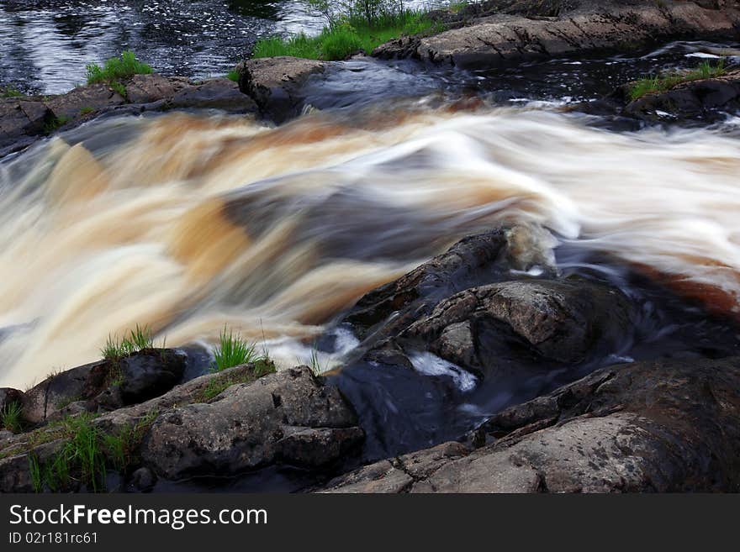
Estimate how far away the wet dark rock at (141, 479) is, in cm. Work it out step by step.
Edges: (129, 479), (156, 479)
True size ≈ 13.8 cm
Apparent size = 156 - 129 = 27 px
Focal length ≈ 700 px
Depth = focal length × true size / apparent size = 700 × 13.8 / 27 = 357.8 cm
